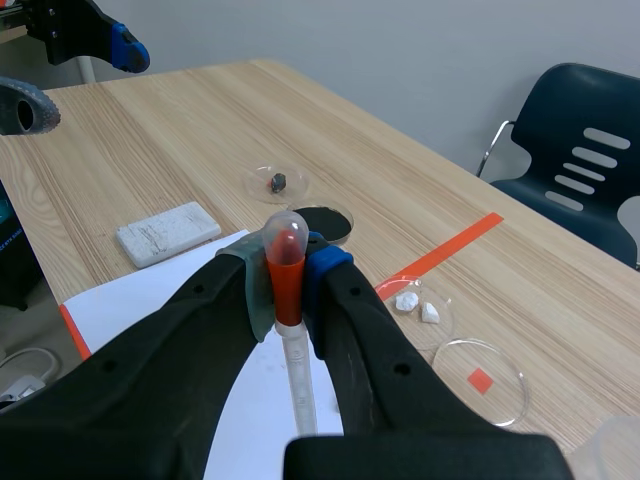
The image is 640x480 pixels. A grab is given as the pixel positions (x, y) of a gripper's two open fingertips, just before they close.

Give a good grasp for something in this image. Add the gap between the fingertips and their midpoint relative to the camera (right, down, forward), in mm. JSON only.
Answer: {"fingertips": [[402, 328], [408, 285]], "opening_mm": 61, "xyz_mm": [87, 75, 431]}

